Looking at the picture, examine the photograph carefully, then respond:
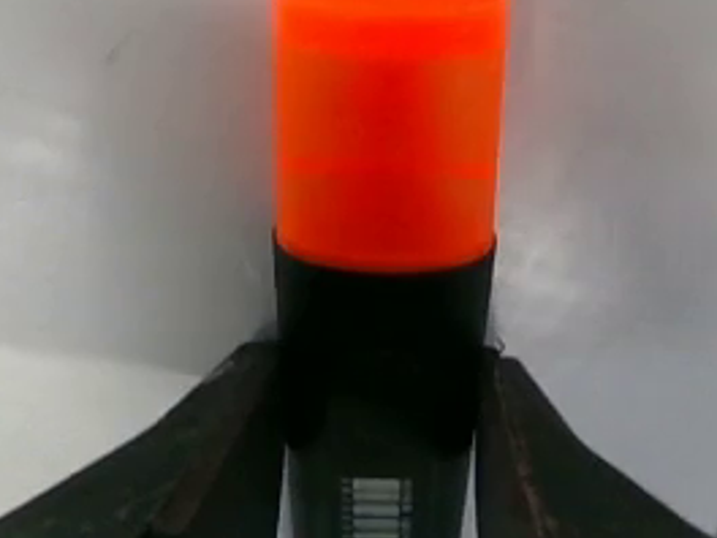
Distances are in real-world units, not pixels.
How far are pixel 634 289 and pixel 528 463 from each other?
0.057m

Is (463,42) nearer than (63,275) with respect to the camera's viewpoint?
Yes

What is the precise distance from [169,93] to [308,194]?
0.022 m

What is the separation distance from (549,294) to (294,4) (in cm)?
5.9

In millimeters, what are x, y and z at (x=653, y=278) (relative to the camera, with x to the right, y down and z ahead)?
(42, 1, 150)

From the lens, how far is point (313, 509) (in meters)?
0.147

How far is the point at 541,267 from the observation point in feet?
0.483

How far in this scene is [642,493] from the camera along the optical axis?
0.305 feet

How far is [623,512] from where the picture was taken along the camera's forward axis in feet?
0.287

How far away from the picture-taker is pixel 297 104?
0.118 metres

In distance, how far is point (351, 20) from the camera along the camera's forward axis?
11.0cm

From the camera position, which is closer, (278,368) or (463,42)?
(463,42)

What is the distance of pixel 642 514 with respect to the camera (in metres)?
0.087

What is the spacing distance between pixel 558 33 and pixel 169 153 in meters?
0.050

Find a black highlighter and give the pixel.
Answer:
(387, 137)

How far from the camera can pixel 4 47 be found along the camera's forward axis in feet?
0.409

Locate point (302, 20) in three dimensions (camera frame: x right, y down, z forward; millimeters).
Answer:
(-6, -26, 113)

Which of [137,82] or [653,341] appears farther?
[653,341]
